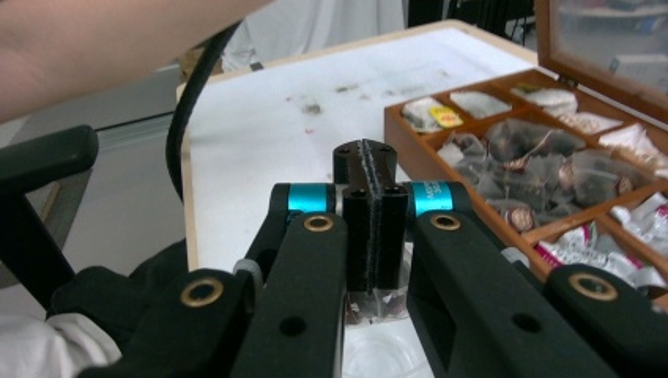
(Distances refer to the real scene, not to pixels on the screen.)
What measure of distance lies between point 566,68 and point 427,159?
0.196 m

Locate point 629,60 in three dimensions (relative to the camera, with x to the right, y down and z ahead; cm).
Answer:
(24.9, -10.8, 28.7)

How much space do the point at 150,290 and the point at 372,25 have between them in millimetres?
1831

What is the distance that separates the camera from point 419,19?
1.941 metres

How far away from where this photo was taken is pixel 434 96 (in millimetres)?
361

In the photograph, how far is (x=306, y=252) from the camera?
0.222ft

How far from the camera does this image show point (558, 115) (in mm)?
326

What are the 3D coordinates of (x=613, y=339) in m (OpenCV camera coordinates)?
(0.041, 0.022, 0.050)

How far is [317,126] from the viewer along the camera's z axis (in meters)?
0.434

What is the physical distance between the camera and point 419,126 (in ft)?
1.085

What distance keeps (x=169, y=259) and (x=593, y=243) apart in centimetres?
39.9

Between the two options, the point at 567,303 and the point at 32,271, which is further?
the point at 32,271

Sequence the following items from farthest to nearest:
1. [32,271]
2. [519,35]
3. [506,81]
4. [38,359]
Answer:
[519,35] → [32,271] → [506,81] → [38,359]

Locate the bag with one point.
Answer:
(378, 303)

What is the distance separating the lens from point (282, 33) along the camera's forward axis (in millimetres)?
1705

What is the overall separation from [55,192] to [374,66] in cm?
162.2

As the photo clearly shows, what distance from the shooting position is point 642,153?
0.273 metres

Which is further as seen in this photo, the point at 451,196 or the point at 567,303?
the point at 451,196
